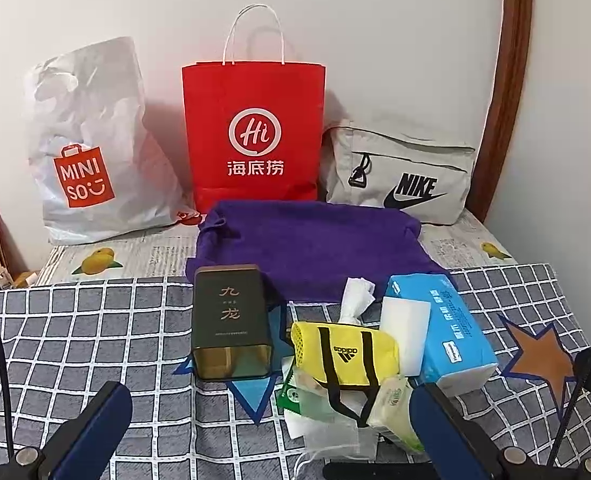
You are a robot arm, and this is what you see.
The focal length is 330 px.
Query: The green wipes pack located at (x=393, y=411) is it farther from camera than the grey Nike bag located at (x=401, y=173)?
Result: No.
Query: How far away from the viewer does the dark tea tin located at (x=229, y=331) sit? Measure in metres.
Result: 0.305 metres.
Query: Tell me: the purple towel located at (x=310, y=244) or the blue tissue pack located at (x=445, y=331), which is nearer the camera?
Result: The blue tissue pack.
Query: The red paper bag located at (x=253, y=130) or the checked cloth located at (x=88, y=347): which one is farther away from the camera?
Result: The red paper bag.
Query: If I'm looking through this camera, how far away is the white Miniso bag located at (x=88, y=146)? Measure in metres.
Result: 0.393 metres.
